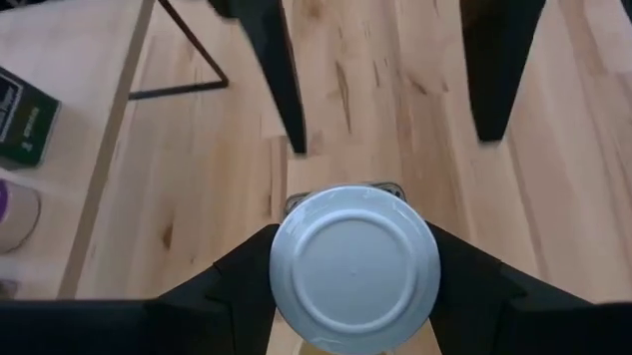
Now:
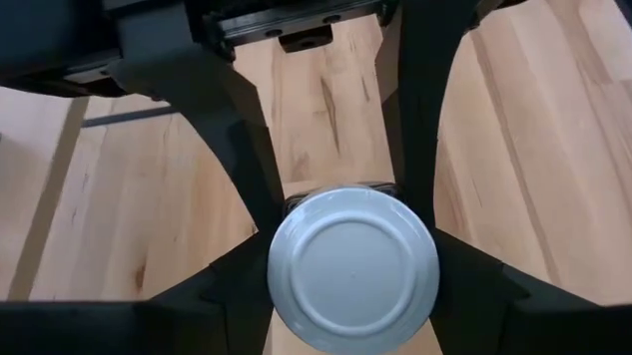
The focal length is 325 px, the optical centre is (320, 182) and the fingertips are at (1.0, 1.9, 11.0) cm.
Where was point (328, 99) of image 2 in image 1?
[342, 81]
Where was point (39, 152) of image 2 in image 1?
[94, 119]
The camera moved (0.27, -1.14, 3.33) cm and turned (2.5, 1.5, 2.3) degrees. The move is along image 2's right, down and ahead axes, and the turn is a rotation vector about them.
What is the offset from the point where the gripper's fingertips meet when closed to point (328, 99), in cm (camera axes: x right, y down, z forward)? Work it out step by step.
In image 1: (342, 81)
Lens distortion: small
With the camera's turn undone = (342, 81) rotated by (-2.5, -1.5, -2.3) degrees = (330, 96)
Parallax in y = 96 - 99 = -3 px, too small to triangulate
Estimated depth ≈ 35.1 cm
Right of the camera = (x - centre x) · depth / focal length = (328 - 320) · 35.1 / 325 = 0.9 cm
Down from the camera = (y - centre y) · depth / focal length = (99 - 182) · 35.1 / 325 = -9.0 cm
Offset = (right, down, depth) - fingertips = (0.9, -9.0, 35.1) - (1.0, 1.9, 11.0) = (-0.1, -10.9, 24.1) cm
Would the fingertips close on that exact spot? no
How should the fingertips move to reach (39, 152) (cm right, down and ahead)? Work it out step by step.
In image 1: (94, 119)
Lens distortion: small
With the camera's turn undone = (94, 119) rotated by (-2.5, -1.5, -2.3) degrees = (81, 142)
Parallax in x = 81 - 39 = 42 px
Pixels from centre = 81 - 320 = -239 px
Depth = (focal length · move right - pixels from centre · move ahead) / parallax = (325 · 0.27 - (-239) · 3.33) / 42 = (87.75 - (-795.87)) / 42 = 883.62 / 42 = 21.0 cm
Right of the camera ≈ -18.4 cm
Down from the camera ≈ -2.0 cm
Offset = (right, down, depth) - fingertips = (-18.4, -2.0, 21.0) - (1.0, 1.9, 11.0) = (-19.4, -3.9, 10.0) cm
Would the fingertips close on that exact spot? no
